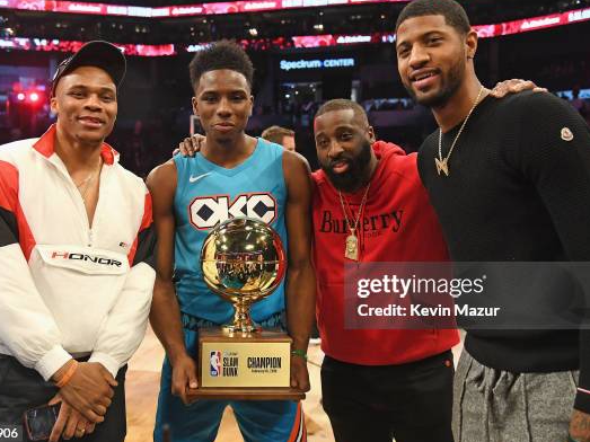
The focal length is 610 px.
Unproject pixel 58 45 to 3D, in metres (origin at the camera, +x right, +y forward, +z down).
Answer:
(-7.48, 19.14, -5.54)

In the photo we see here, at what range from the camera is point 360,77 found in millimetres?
18969

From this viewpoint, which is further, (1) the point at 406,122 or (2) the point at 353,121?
(1) the point at 406,122

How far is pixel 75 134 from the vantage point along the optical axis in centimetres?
170

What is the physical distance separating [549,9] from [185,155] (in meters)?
17.2

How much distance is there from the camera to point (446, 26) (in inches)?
59.4

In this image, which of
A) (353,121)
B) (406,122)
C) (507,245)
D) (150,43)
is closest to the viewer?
(507,245)

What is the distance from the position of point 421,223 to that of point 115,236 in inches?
37.3

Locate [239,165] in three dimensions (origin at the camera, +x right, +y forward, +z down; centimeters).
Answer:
(-19, 207, -19)

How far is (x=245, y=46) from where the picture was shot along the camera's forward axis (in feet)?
63.4

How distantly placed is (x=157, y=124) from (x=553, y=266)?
18.9 metres

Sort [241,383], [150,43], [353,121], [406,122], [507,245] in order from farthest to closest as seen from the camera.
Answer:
[150,43], [406,122], [353,121], [241,383], [507,245]

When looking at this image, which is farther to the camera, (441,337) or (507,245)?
(441,337)

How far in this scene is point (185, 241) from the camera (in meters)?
2.03

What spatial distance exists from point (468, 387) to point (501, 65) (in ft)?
60.8

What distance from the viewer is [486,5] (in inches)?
700

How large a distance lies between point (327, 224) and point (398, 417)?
66cm

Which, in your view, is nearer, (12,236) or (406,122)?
(12,236)

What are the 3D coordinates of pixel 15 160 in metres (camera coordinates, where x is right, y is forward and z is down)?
(-0.75, 1.62, -0.16)

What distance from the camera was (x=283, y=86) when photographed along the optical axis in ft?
64.3

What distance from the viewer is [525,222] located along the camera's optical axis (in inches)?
53.2

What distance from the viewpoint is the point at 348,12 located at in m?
19.2

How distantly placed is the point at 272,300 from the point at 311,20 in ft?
60.8
